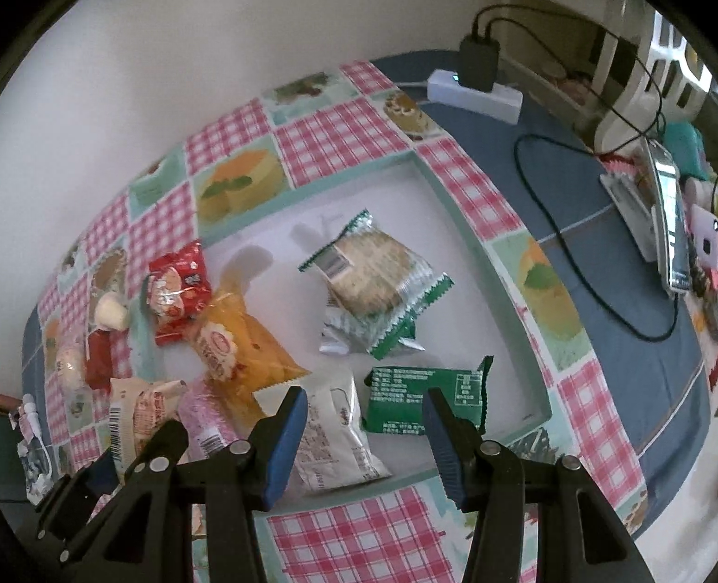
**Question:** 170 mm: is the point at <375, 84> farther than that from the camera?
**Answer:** Yep

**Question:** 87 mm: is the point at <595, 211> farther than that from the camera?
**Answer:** Yep

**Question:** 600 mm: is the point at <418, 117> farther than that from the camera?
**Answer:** Nope

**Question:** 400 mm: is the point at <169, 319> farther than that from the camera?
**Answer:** Nope

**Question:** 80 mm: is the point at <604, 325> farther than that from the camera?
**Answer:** Yep

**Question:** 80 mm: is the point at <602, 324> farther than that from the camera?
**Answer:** Yep

